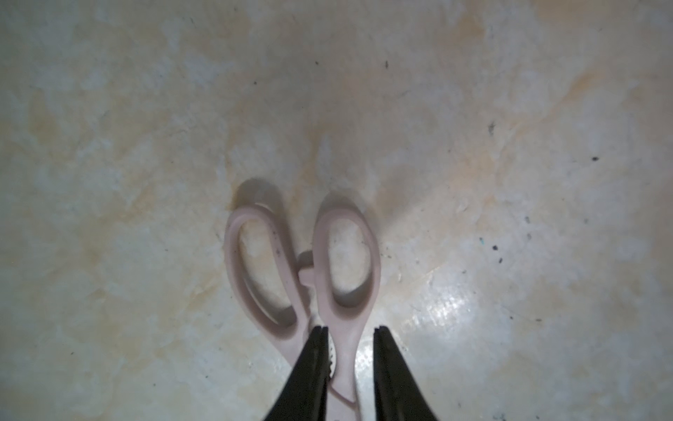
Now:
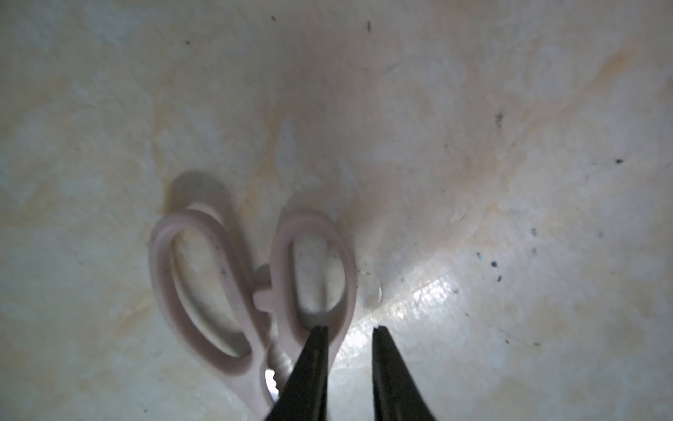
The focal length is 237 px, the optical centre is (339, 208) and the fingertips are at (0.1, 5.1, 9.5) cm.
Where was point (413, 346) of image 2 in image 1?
[428, 320]
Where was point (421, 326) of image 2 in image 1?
[436, 303]
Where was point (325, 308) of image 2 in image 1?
[354, 286]
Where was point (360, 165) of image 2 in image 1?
[382, 168]
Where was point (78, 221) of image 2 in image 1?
[167, 217]
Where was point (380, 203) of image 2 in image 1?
[398, 198]
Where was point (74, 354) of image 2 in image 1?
[155, 326]
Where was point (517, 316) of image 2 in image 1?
[519, 295]
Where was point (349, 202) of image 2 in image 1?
[373, 197]
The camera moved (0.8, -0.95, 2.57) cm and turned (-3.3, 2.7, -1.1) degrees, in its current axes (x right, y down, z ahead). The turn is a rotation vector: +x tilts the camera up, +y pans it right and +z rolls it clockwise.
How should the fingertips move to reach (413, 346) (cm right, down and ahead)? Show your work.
Match in image 1: (428, 320)
Lens distortion: small
With the camera's turn undone = (428, 320) rotated by (3.3, -2.7, 1.1) degrees = (412, 304)
Disparity in y = 304 - 346 = -42 px
Pixels from centre = 304 - 208 = 96 px
Depth = (focal length * move down - pixels from centre * move ahead) / disparity = (237 * (-0.95) - 96 * 2.57) / (-42) = (-225.15 - 246.72) / (-42) = -471.87 / (-42) = 11.2 cm
Right of the camera: about 3.5 cm
Down from the camera: about 6.1 cm
From the fingertips = (right, down, depth) - fingertips = (3.5, 6.1, 11.2) - (0.1, 5.1, 9.5) = (3.4, 1.0, 1.7) cm
Between the fingers? maybe
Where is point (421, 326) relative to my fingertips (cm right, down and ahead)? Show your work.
Match in image 1: (436, 303)
Lens distortion: small
With the camera's turn undone = (436, 303) rotated by (3.3, -2.7, 1.1) degrees = (420, 288)
Disparity in y = 288 - 326 = -38 px
Pixels from centre = 288 - 208 = 80 px
Depth = (focal length * move down - pixels from centre * move ahead) / disparity = (237 * (-0.95) - 80 * 2.57) / (-38) = (-225.15 - 205.6) / (-38) = -430.75 / (-38) = 11.3 cm
Right of the camera: about 3.9 cm
Down from the camera: about 5.3 cm
From the fingertips = (right, down, depth) - fingertips = (3.9, 5.3, 11.3) - (0.1, 5.1, 9.5) = (3.8, 0.2, 1.8) cm
Between the fingers? no
